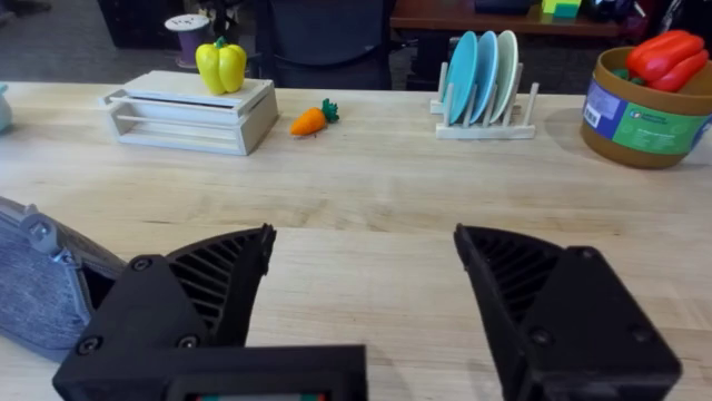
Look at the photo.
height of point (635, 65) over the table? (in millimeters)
97
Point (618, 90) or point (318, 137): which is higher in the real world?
point (618, 90)
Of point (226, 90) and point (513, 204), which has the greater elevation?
point (226, 90)
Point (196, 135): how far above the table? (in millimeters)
16
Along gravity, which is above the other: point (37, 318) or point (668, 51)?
point (668, 51)
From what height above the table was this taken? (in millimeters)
288
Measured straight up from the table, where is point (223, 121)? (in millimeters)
35
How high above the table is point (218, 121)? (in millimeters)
33
